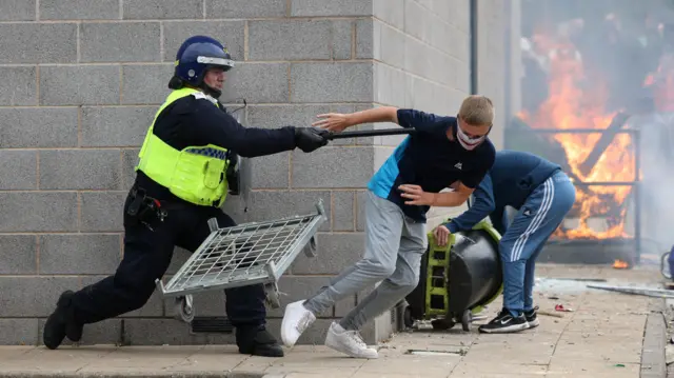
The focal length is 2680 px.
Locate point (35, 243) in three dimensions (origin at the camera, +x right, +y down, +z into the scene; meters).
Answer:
(-1.93, 0.35, 17.17)

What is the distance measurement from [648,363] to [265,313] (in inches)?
97.1

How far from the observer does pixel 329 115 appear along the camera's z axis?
15250mm

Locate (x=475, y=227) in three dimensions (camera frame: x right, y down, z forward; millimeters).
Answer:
(982, 276, 19000)

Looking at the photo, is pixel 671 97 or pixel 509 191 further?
pixel 671 97

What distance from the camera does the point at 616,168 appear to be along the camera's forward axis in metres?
30.8

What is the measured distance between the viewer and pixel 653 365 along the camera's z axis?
15.2 meters

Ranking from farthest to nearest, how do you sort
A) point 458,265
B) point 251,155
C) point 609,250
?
point 609,250 → point 458,265 → point 251,155

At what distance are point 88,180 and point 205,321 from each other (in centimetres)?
117

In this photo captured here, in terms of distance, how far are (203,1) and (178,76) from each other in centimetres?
116

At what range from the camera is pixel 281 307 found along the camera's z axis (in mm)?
17031

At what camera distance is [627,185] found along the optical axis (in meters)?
30.4

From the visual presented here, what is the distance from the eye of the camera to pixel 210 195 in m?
15.8

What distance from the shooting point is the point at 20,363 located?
1566 cm

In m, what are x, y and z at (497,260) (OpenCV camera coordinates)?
(1.13, 0.51, 18.89)

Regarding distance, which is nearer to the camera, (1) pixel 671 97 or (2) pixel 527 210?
(2) pixel 527 210

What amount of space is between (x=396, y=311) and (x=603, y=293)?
5890 mm

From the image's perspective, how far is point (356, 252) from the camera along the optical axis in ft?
55.4

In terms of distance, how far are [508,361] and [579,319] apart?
4.36 meters

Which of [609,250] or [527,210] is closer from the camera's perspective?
[527,210]

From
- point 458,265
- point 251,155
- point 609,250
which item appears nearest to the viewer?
point 251,155

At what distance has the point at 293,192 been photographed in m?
16.9

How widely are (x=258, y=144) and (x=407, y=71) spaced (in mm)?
3687
